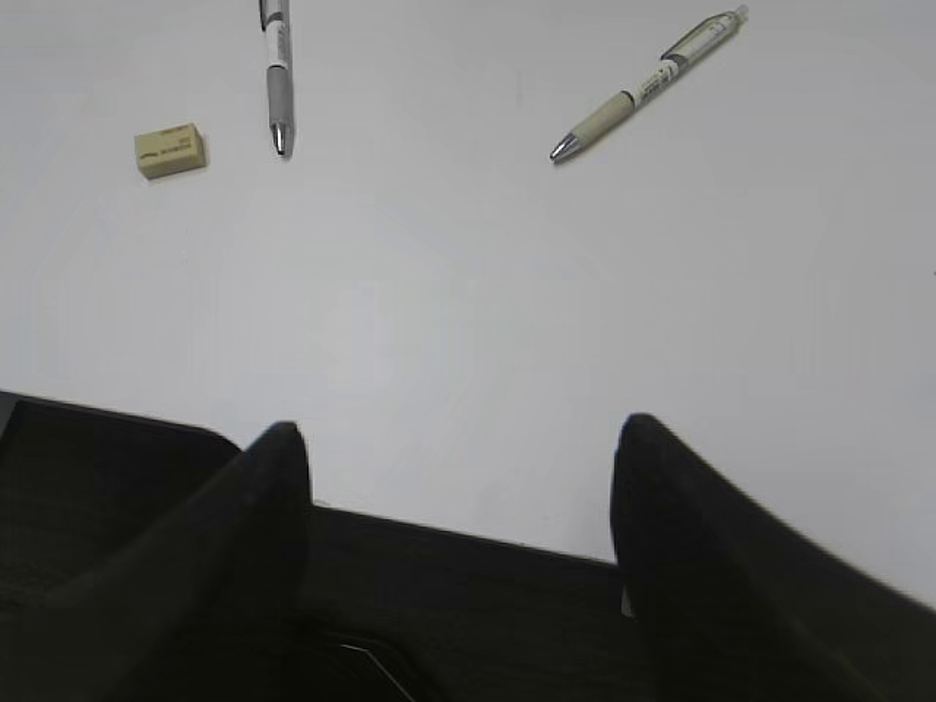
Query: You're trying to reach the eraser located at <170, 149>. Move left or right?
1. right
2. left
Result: 2
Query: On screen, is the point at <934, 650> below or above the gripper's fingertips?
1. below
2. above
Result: 1
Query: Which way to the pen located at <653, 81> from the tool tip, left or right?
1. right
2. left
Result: 1
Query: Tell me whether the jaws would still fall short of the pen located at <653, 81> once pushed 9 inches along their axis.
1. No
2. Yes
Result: 2
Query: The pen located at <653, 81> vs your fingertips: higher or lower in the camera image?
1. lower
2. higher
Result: 2
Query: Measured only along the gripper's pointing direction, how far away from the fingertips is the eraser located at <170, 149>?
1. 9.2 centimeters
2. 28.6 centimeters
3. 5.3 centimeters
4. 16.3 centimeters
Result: 2
